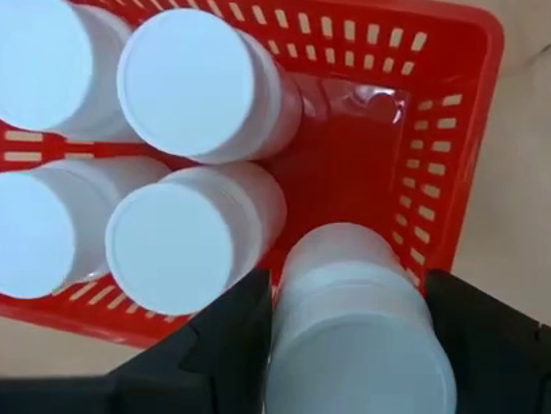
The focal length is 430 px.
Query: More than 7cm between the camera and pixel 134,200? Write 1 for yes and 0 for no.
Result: 1
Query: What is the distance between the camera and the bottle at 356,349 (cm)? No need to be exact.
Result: 7cm
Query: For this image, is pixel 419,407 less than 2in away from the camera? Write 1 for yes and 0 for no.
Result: 0
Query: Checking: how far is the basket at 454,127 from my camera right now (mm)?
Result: 123mm
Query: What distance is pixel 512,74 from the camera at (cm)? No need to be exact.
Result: 16cm
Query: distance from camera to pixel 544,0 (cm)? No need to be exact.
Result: 15cm
